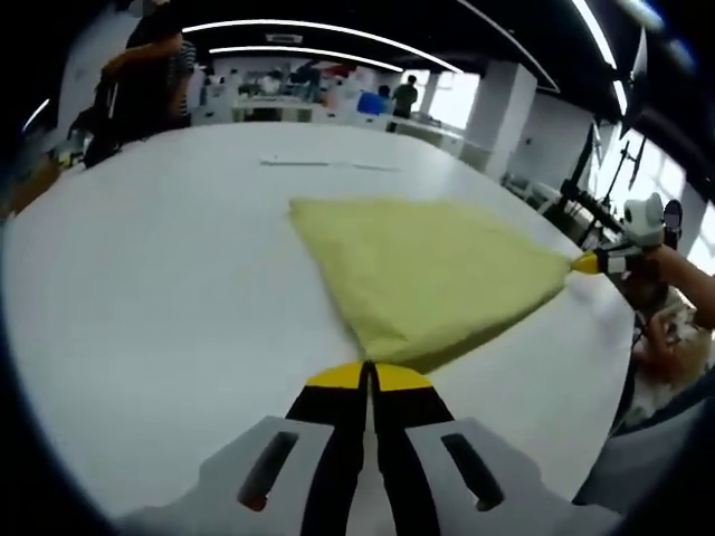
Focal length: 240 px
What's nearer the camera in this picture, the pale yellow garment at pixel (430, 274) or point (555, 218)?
The pale yellow garment at pixel (430, 274) is nearer the lens.
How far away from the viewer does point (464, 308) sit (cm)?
Approximately 17 centimeters.
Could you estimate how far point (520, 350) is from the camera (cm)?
16 centimeters or so.
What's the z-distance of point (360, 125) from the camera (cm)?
About 215 centimeters from the camera.
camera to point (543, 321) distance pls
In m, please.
0.20 meters or so.
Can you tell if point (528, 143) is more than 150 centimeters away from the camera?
Yep
